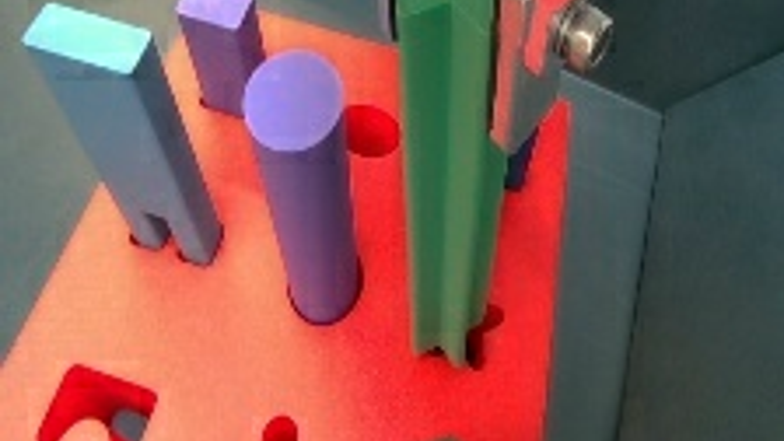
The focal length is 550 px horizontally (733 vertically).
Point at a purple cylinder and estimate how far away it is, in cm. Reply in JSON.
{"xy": [295, 103], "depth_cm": 17.7}
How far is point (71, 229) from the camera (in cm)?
31.5
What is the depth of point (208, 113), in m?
0.297
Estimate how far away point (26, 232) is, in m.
0.312
